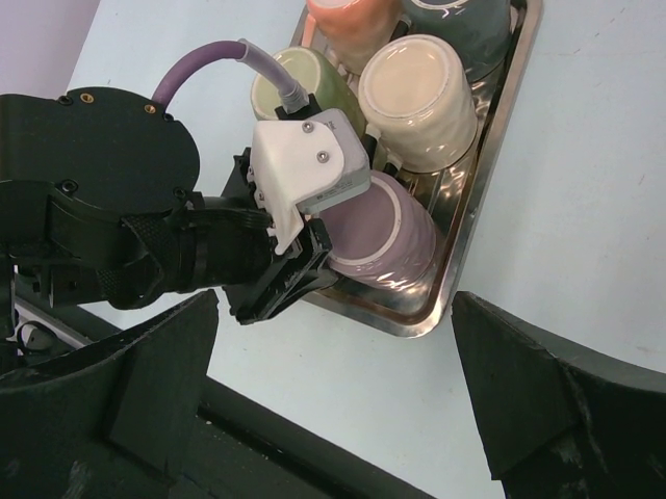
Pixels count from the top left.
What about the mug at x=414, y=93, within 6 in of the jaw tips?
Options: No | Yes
No
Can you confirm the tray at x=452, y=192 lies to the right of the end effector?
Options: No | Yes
Yes
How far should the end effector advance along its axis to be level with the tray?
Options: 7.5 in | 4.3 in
7.5 in
